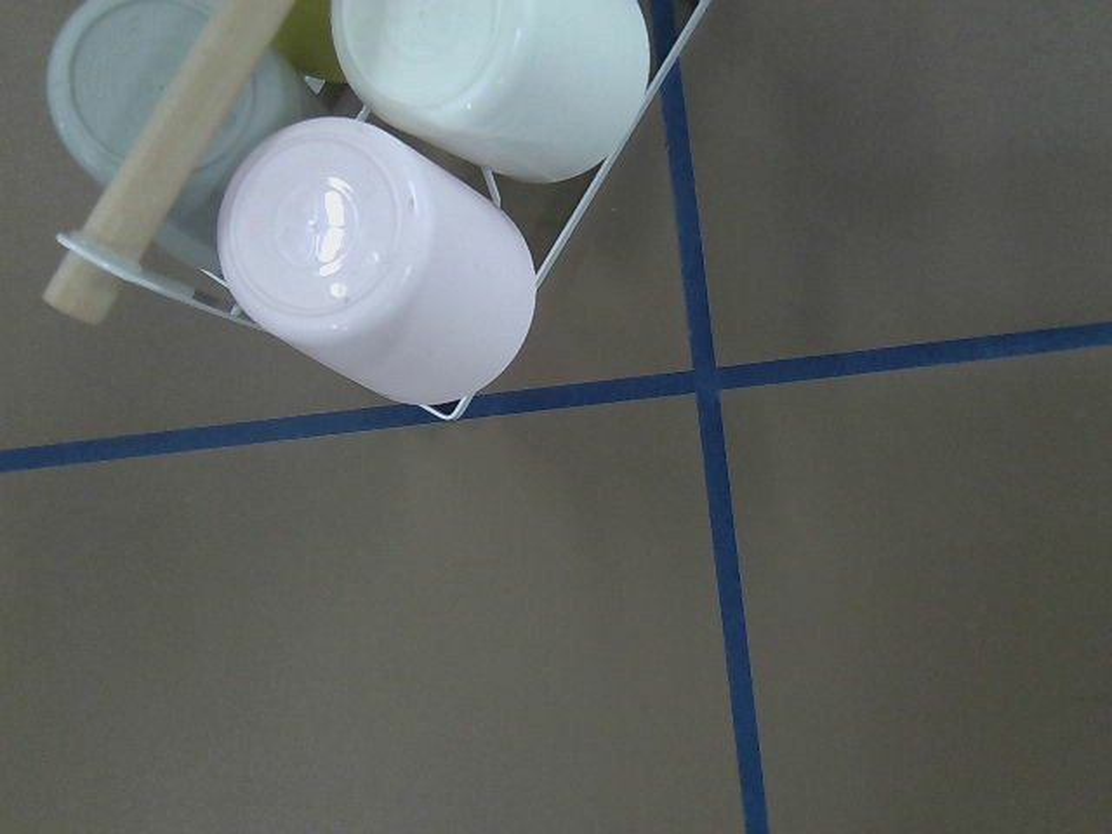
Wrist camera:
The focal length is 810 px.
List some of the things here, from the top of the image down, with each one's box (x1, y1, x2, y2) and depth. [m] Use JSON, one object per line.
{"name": "white cup", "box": [332, 0, 650, 182], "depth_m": 0.217}
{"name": "white cup", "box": [47, 0, 323, 268], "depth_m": 0.205}
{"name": "white cup", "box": [219, 118, 535, 405], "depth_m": 0.197}

